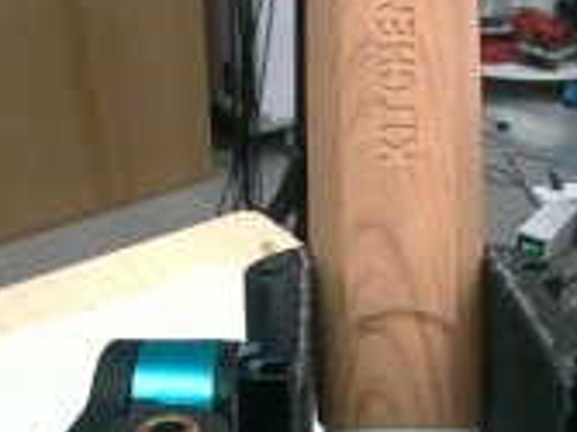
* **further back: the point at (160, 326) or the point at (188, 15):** the point at (188, 15)
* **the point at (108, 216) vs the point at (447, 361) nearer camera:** the point at (447, 361)
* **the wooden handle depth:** 0.3 ft
